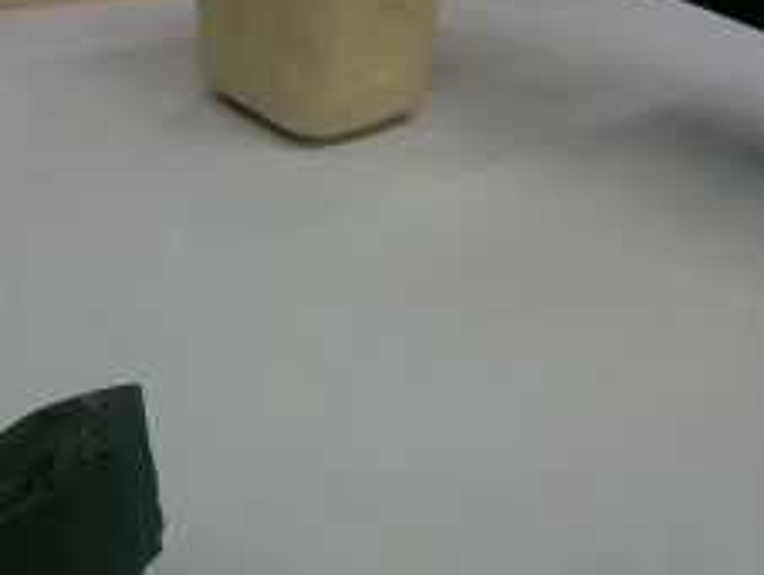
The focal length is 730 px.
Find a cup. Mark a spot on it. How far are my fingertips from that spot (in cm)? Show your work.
Where the fingertips would meet: pixel (513, 431), depth ≈ 11.2 cm
Cup: pixel (316, 52), depth ≈ 28.0 cm
Forward = object depth - fingertip depth = 28.0 - 11.2 = 16.8 cm
Right of the fingertips ≈ -5.9 cm
Down from the fingertips ≈ -13.5 cm
Total distance = sqrt(forward^2 + right^2 + down^2) = sqrt(16.8^2 + (-5.9)^2 + (-13.5)^2) = 22.3 cm
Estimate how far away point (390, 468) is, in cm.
18.7
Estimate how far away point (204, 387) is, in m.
0.20
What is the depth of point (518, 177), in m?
0.32
